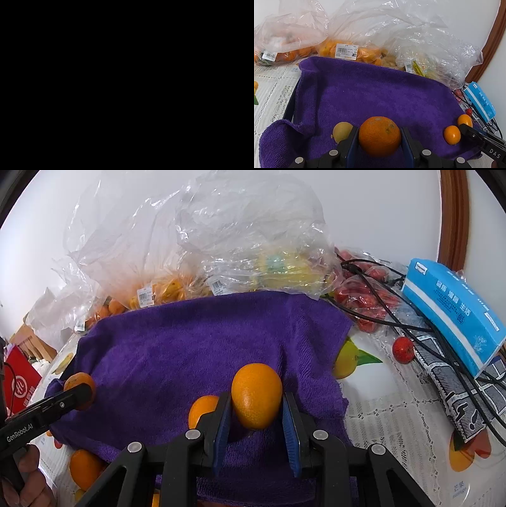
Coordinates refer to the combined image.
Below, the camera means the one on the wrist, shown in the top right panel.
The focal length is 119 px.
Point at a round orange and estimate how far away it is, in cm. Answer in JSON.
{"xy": [380, 136], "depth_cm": 9.7}
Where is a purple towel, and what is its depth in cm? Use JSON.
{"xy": [362, 91], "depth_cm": 21.0}
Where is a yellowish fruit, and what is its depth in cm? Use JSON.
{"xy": [342, 131], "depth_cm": 11.7}
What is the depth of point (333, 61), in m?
0.20
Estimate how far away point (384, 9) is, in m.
0.11
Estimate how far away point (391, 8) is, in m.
0.11
